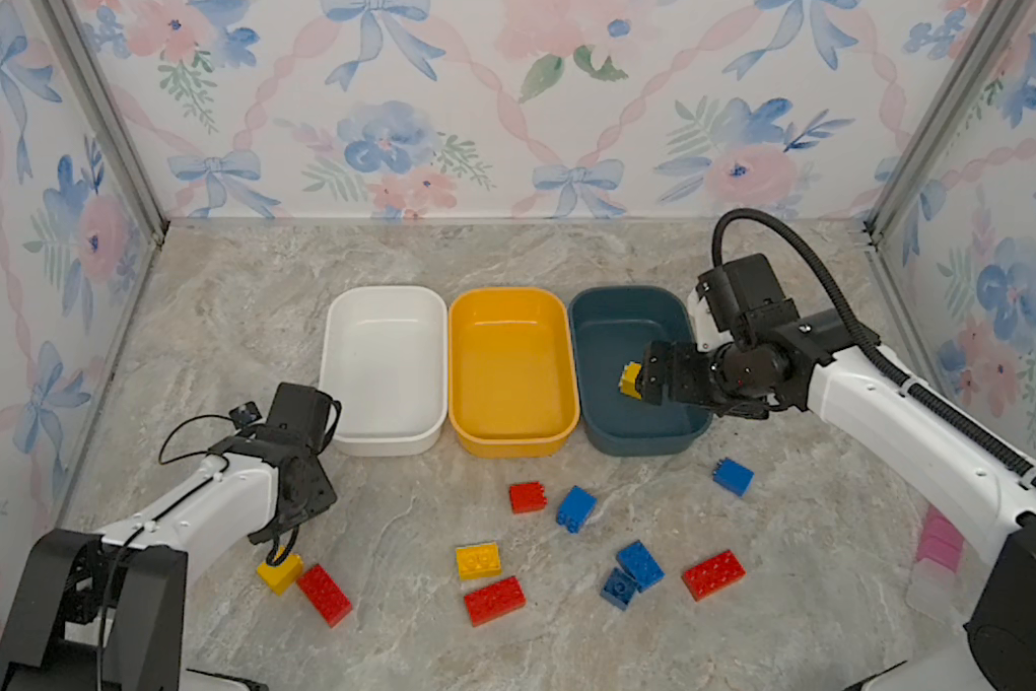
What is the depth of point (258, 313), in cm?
111.9
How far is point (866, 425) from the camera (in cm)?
56.2
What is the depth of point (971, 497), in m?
0.486
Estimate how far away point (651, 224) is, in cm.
123.7
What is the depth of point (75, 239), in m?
1.039
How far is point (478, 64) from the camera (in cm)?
105.3
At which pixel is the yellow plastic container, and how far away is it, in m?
(513, 358), 1.064 m
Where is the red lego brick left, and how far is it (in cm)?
(322, 591), 84.5 cm
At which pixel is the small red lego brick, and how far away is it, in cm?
(526, 498), 93.7 cm
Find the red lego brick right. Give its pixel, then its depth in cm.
(724, 570), 86.2 cm
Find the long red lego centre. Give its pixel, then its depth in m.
(485, 606), 0.839 m
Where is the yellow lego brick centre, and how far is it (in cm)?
(478, 561), 88.2 cm
